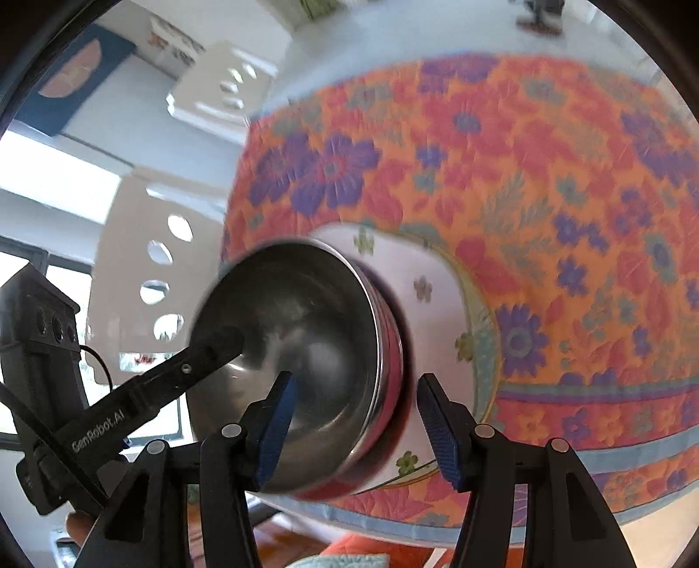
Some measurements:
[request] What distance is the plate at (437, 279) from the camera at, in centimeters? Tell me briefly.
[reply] Estimated at 15.8 centimeters.
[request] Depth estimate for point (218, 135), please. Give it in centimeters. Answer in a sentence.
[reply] Its depth is about 42.5 centimeters.
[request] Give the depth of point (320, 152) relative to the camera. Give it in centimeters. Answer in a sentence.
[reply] It's about 28.3 centimeters away.
